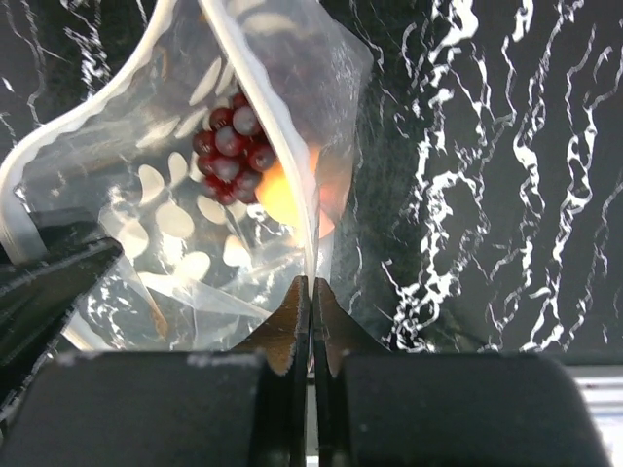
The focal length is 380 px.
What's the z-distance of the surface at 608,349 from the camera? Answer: 459 mm.
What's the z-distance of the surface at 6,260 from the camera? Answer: 137 mm.
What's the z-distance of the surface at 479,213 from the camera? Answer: 383 mm.
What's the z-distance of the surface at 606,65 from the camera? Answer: 336 mm.
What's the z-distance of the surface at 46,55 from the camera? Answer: 311 mm.
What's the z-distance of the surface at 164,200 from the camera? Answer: 358 mm.
